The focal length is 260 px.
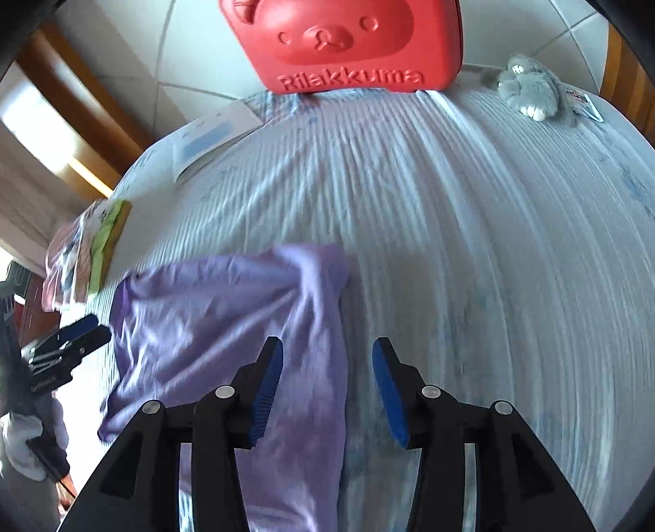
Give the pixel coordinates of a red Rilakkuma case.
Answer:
[349, 43]

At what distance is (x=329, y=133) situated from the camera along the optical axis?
27.9 centimetres

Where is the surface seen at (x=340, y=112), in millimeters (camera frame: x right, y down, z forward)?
(18, -205, 296)

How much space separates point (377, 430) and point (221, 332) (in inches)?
5.16

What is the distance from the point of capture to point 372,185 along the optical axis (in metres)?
0.225

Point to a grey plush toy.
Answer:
(535,86)

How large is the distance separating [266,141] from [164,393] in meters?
0.314

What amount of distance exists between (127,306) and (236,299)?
0.140 metres

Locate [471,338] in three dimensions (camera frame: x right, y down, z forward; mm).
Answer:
(96, 47, 146)

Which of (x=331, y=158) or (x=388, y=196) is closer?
(x=388, y=196)

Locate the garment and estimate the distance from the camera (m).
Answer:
(229, 311), 0.180 m

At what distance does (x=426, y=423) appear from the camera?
6.4 centimetres

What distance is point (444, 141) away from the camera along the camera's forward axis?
22.8 centimetres

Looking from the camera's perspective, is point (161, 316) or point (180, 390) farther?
point (161, 316)

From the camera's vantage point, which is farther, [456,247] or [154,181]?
[154,181]

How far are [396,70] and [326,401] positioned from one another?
353 mm

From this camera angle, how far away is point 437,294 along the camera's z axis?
0.544 ft

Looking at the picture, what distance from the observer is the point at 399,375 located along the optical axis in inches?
3.40

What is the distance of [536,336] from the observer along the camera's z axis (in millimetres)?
132

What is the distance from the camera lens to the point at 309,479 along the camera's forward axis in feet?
0.380
